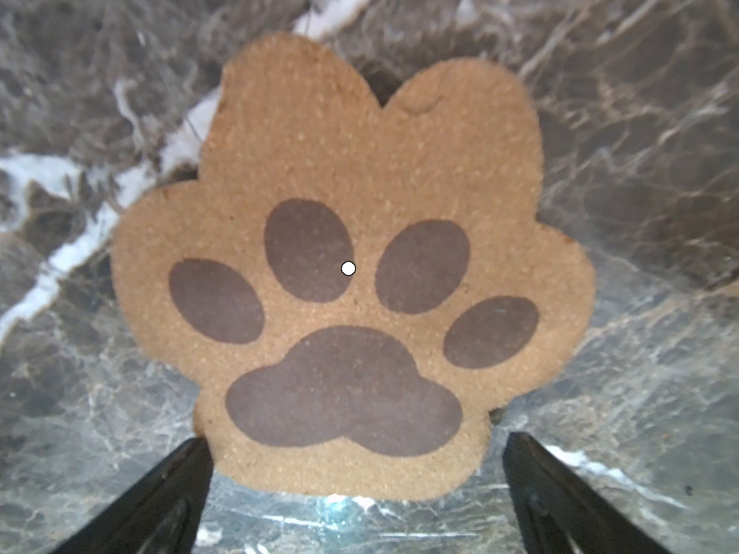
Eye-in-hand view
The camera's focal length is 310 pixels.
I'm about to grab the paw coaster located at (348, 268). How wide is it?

I'd estimate 116 mm.

